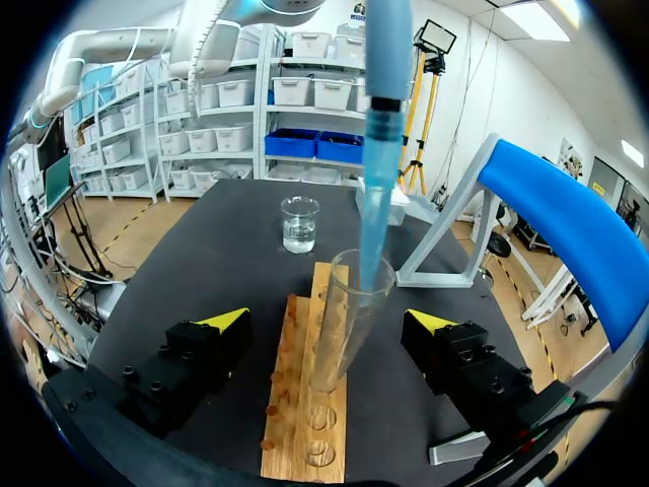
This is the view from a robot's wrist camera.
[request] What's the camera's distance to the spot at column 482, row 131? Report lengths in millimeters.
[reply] 1873 mm
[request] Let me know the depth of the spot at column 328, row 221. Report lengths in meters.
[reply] 0.478 m
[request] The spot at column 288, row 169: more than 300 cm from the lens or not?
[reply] no
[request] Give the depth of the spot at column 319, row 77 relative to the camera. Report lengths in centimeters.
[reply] 161.8 cm
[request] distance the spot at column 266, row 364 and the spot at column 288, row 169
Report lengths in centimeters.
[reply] 197.8 cm
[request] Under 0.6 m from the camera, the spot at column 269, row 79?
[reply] no
